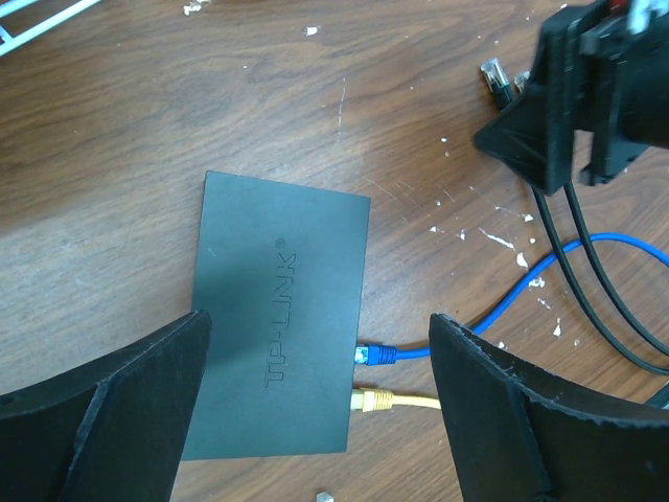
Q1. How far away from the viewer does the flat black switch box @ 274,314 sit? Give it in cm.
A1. about 23.4 centimeters

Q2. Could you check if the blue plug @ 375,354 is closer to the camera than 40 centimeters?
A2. yes

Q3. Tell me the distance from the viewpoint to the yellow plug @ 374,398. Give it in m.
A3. about 0.264 meters

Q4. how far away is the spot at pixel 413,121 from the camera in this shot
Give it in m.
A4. about 0.295 meters

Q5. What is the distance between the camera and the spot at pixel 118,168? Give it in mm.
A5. about 231 millimeters

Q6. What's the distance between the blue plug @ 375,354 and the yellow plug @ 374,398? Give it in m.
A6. about 0.029 meters

